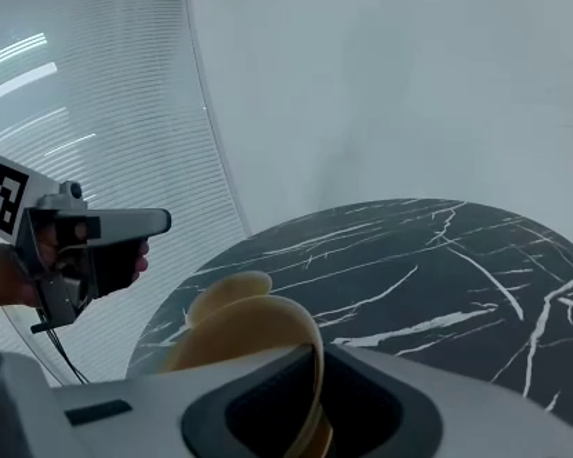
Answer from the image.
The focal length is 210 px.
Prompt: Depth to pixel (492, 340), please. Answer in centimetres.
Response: 12.2

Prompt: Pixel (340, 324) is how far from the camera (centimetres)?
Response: 22.2

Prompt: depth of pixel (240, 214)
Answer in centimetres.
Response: 99.1

